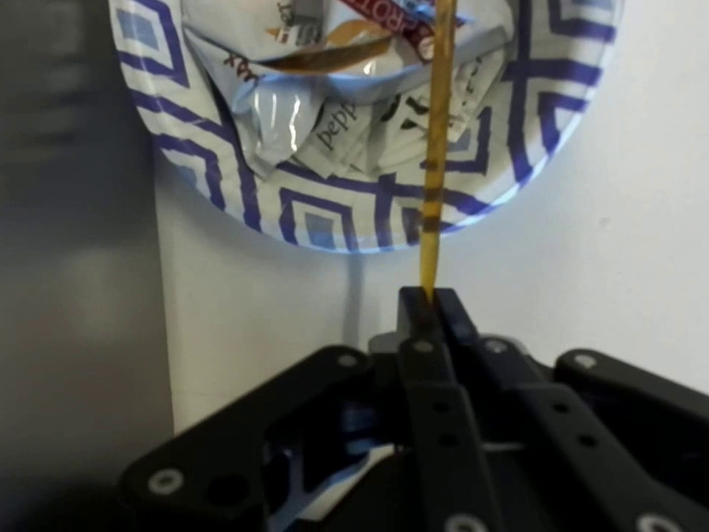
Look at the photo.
**What's the depth of the blue-and-white bowl at <323, 222> in this frame in m? Roughly is fine. Use a full sentence.**
The z-distance from the camera to the blue-and-white bowl at <323, 222> is 0.18m.

**Is the spot at <222, 293> or is the spot at <486, 87> the farther one from the camera? Use a full sentence.**
As for the spot at <222, 293> and the spot at <486, 87>, the farther away is the spot at <222, 293>.

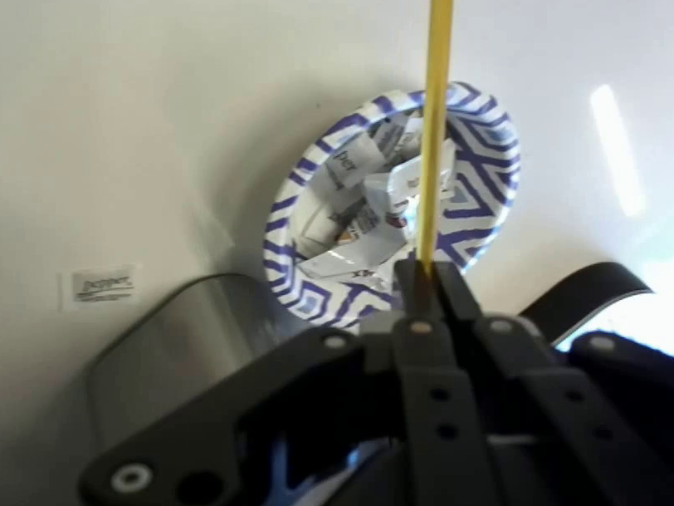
**What's the depth of the bowl at <495, 157> in this frame in m? Roughly is fine. Use a full sentence.**
The z-distance from the camera to the bowl at <495, 157> is 0.33m.

**Is the spot at <531, 154> or is the spot at <138, 376> the farther one from the camera? Use a full sentence.**
As for the spot at <531, 154> and the spot at <138, 376>, the farther away is the spot at <531, 154>.

